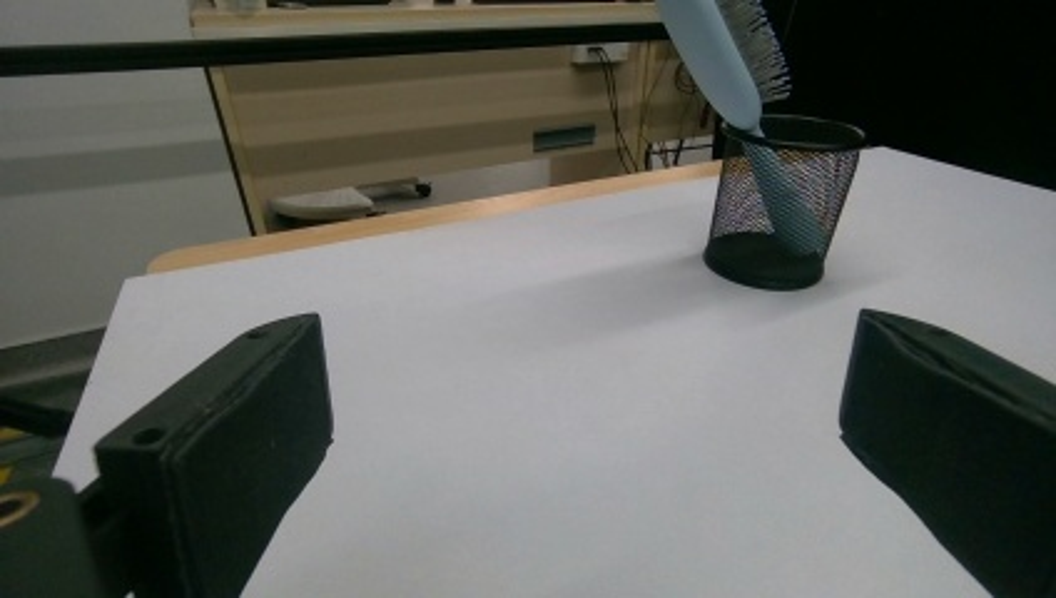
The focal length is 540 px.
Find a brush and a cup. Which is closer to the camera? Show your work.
Brush: pixel (721, 31), depth: about 28.5 cm
Cup: pixel (785, 178), depth: about 32.7 cm
Comparison: 28.5 < 32.7
Closer: brush
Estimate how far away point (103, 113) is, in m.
1.119
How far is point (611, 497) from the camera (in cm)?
21.8
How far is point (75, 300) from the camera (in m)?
1.263
